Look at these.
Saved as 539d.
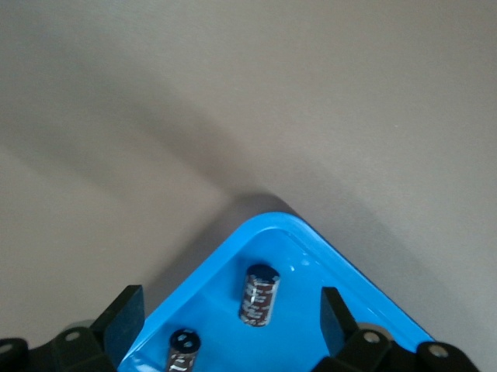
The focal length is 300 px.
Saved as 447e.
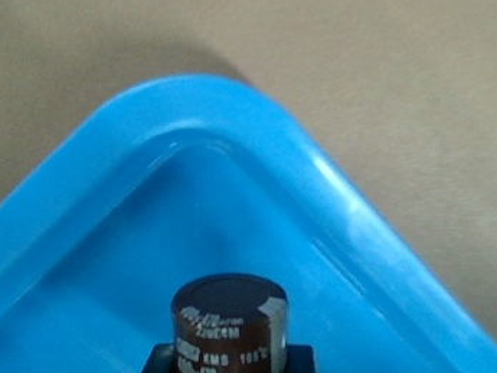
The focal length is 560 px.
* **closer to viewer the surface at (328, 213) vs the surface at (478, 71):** The surface at (328, 213)
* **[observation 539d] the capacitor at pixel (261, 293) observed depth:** 24.9cm
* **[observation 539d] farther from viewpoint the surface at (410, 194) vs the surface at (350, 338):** The surface at (410, 194)
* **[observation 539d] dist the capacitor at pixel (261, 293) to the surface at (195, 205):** 9.2cm
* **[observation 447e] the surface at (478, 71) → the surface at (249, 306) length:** 10.2cm
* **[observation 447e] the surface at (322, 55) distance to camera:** 16.8cm
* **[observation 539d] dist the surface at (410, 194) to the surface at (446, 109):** 7.6cm
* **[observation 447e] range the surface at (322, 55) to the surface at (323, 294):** 7.8cm
